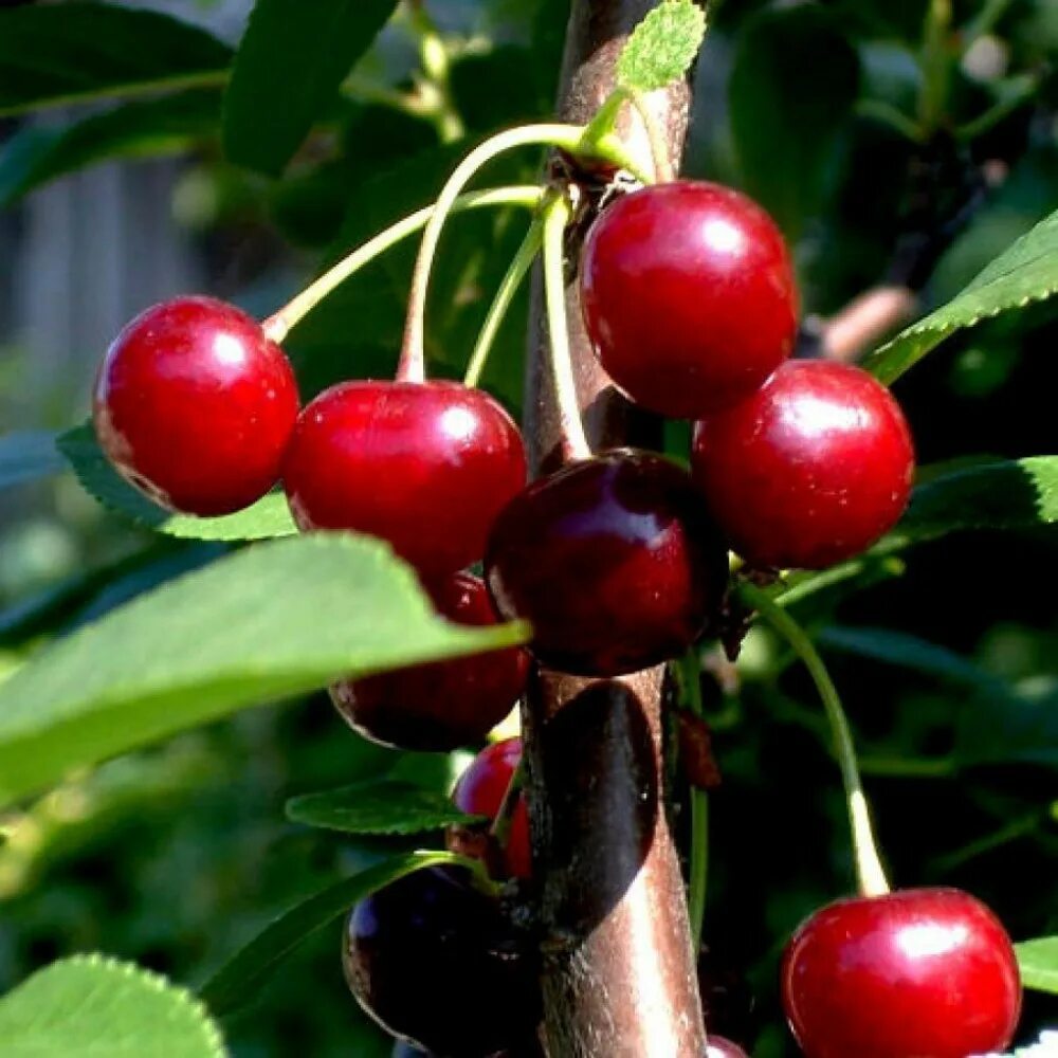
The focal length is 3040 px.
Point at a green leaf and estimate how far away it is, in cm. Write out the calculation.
Pixel: (301, 930)
Opposite edges: (203, 998), (442, 852)
Span in pixels = √((442 − 203)² + (998 − 852)²) = 280 px
Actual span ≈ 2.4 cm
Distance from the camera = focal length × actual span / span in pixels = 3040 × 2.4 / 280 = 26.1 cm
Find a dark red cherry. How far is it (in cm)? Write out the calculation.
Pixel: (406, 467)
Opposite edges: (288, 452), (523, 481)
Span in pixels = √((523 − 288)² + (481 − 452)²) = 237 px
Actual span ≈ 1.8 cm
Distance from the camera = focal length × actual span / span in pixels = 3040 × 1.8 / 237 = 23.1 cm
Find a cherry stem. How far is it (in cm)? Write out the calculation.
Pixel: (840, 740)
Opposite edges: (753, 585), (887, 892)
Span in pixels = √((887 − 753)² + (892 − 585)²) = 335 px
Actual span ≈ 2.9 cm
Distance from the camera = focal length × actual span / span in pixels = 3040 × 2.9 / 335 = 26.3 cm
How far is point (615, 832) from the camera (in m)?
0.25
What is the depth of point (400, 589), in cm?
17.5
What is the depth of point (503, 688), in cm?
25.1
